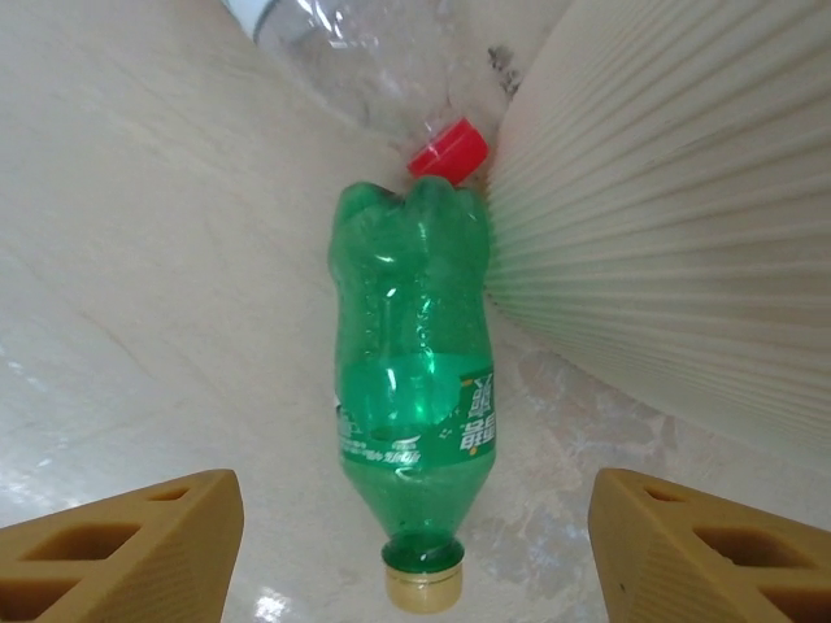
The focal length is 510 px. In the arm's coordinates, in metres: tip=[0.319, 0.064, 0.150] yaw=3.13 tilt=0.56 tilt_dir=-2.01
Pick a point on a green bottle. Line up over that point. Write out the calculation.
Green bottle: pixel (414, 362)
Where the gripper would land: (354, 412)
Error right in the picture: about 0.020 m
Error up in the picture: about 0.017 m
Picture right, in the arm's axes = (cos(yaw), sin(yaw)) = (cos(3.13), sin(3.13)) = (-1.000, 0.012)
Picture up, in the arm's axes = (-sin(yaw), cos(yaw)) = (-0.012, -1.000)
Move = error right * picture right + error up * picture up = 0.020 * (-1.000, 0.012) + 0.017 * (-0.012, -1.000) = (-0.020, -0.017) m
Goal = tip + move = (0.319, 0.064) + (-0.020, -0.017) = (0.299, 0.047) m
Length of the move = sqrt((-0.020)^2 + (-0.017)^2) = 0.026 m
Lined up to begin with (within 0.02 m)? 0.026 >= 0.02, so no
